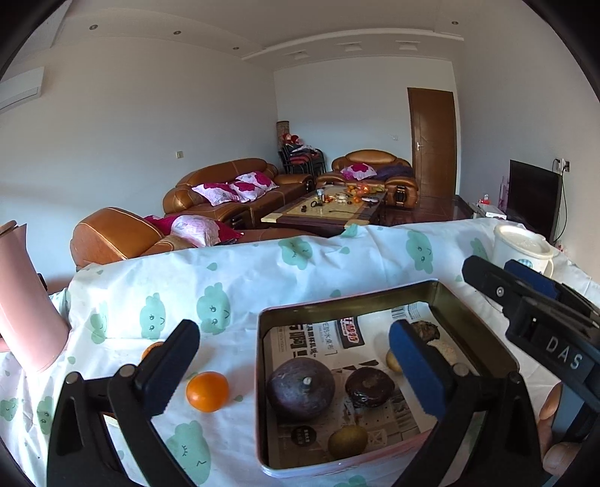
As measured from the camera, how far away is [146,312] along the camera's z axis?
0.848ft

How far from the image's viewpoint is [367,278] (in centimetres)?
27.6

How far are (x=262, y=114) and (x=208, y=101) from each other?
4.414 ft

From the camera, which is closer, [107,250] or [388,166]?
[107,250]

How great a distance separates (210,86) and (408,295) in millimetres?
3676

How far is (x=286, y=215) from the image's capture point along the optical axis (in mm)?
1704

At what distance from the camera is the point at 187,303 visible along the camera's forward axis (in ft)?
0.867

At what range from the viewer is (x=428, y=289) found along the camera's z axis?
0.753 ft

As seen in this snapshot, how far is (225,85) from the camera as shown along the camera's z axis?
9.088 ft

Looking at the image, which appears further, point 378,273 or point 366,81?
point 366,81

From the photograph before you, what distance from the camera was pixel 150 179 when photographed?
6.966 feet

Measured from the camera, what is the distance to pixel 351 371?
18.7 centimetres

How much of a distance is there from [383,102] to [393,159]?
3.897 ft

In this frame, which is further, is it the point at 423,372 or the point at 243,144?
the point at 243,144

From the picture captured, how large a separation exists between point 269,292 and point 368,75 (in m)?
4.645

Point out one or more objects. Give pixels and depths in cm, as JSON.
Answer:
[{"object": "dark purple fruit", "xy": [300, 388], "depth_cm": 13.4}, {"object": "yellow-green fruit", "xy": [347, 444], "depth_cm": 10.9}, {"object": "cloud-print cloth", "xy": [225, 285], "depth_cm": 27.1}, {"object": "orange", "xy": [207, 392], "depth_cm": 15.1}, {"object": "metal tray", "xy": [260, 375], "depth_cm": 15.6}]

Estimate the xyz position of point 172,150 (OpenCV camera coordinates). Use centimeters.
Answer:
(-147.0, -128.4, 229.5)

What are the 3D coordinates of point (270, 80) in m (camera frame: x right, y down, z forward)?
(-0.461, -3.624, 3.698)
